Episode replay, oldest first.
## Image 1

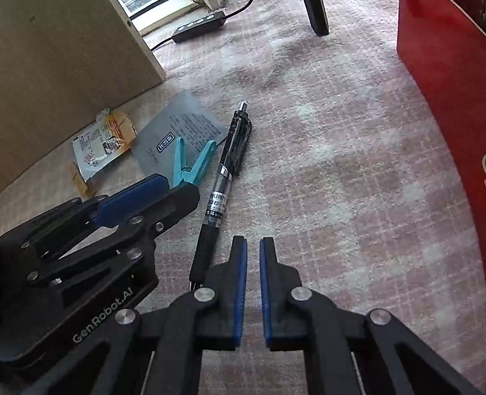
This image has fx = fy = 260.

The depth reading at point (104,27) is 17.6 cm.
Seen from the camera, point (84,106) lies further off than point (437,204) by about 12.6 cm.
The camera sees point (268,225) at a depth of 15.8 cm.
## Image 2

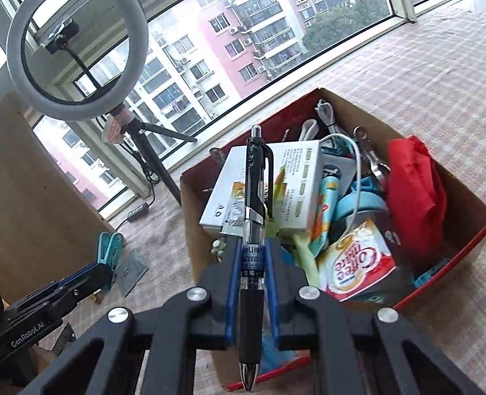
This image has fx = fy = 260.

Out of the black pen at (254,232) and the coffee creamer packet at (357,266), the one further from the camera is the coffee creamer packet.
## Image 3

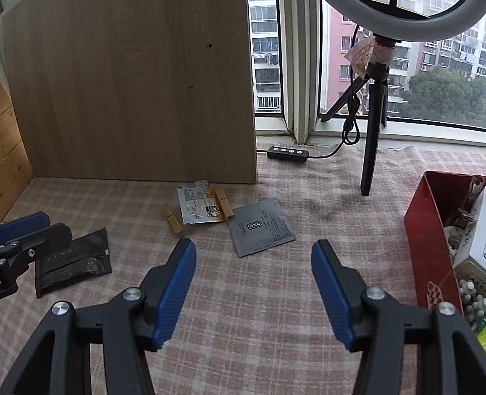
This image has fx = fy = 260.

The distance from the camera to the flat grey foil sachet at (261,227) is 33.0 cm.
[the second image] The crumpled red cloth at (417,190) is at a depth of 15.6 cm.
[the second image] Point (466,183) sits 22.8 cm from the camera.
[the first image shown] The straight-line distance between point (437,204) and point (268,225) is 10.7 cm.
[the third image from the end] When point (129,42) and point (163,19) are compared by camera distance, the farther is point (163,19).
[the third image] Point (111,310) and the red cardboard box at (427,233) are 28.7 cm apart.
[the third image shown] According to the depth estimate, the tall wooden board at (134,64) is 31.1 cm from the camera.
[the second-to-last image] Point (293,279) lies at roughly 9.1 cm from the camera.
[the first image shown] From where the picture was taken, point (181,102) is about 21.4 cm away.
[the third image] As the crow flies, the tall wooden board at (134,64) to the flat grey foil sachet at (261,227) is 28.8 cm.
